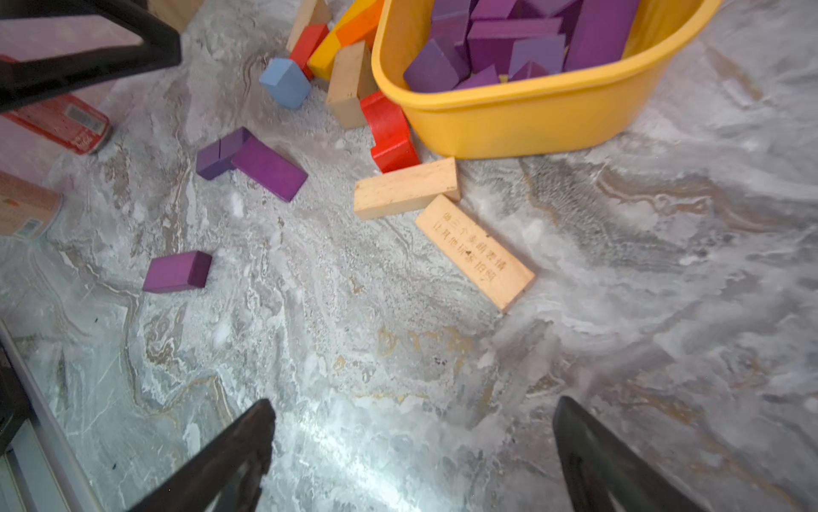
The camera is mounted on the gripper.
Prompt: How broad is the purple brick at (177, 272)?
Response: 0.033 meters

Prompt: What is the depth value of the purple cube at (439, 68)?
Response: 0.187 meters

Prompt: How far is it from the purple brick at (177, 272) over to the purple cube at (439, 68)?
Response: 0.260 meters

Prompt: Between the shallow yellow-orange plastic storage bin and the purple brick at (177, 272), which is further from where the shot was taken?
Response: the purple brick

